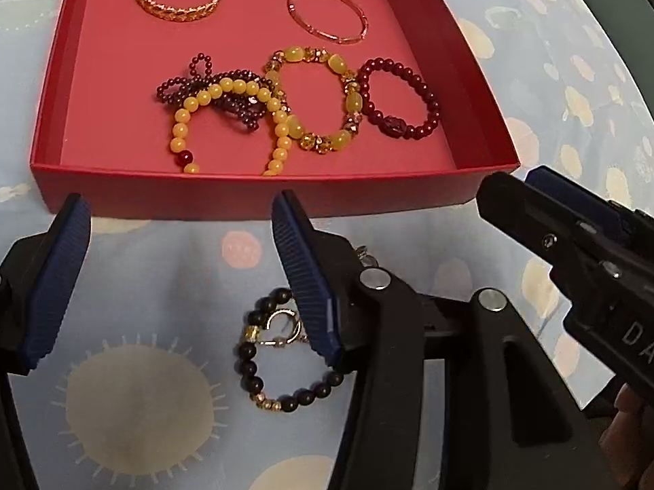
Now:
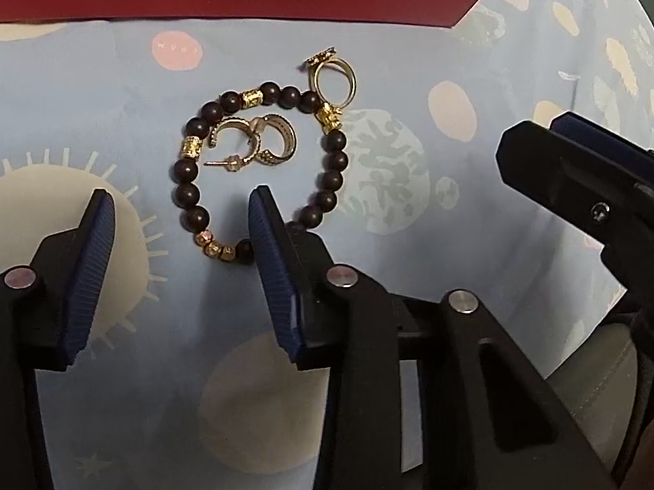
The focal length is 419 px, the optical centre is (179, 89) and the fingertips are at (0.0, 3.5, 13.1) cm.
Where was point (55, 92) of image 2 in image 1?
[142, 285]
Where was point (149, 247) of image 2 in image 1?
[215, 404]
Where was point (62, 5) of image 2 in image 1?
[148, 211]
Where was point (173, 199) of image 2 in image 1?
[235, 369]
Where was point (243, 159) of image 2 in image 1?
[287, 339]
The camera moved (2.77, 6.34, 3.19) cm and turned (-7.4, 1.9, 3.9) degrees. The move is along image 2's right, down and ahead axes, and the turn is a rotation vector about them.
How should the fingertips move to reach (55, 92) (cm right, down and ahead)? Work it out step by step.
In image 1: (142, 285)
Lens distortion: too large to triangulate
Depth by eye ~ 14.5 cm
Right of the camera = (x - centre x) * depth / focal length = (55 - 179) * 14.5 / 419 = -4.3 cm
Down from the camera = (y - centre y) * depth / focal length = (92 - 89) * 14.5 / 419 = 0.1 cm
Offset = (right, down, depth) - fingertips = (-4.3, 0.1, 14.5) - (0.0, 3.5, 13.1) = (-4.3, -3.4, 1.4) cm
If I closed now, would that point be between the fingertips? no
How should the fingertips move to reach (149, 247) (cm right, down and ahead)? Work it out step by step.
In image 1: (215, 404)
Lens distortion: too large to triangulate
Depth by eye ~ 12.2 cm
Right of the camera ~ -0.9 cm
Down from the camera ~ 4.9 cm
Offset = (right, down, depth) - fingertips = (-0.9, 4.9, 12.2) - (0.0, 3.5, 13.1) = (-0.9, 1.4, -0.9) cm
If I closed now, would that point be between the fingertips? maybe
